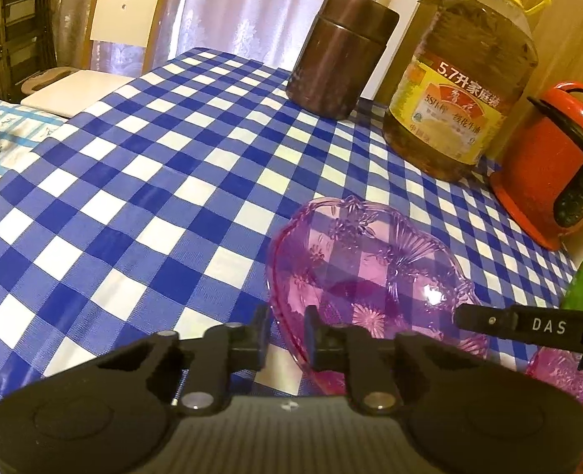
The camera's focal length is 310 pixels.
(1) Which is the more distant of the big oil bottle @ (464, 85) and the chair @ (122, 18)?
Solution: The chair
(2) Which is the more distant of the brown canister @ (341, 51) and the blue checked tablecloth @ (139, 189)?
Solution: The brown canister
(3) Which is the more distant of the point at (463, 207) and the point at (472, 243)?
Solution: The point at (463, 207)
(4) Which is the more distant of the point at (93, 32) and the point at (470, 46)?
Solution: The point at (93, 32)
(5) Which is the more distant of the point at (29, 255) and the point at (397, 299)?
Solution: The point at (397, 299)
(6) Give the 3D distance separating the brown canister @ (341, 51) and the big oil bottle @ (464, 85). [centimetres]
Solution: 17.4 cm
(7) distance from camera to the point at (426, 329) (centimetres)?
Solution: 23.1 cm
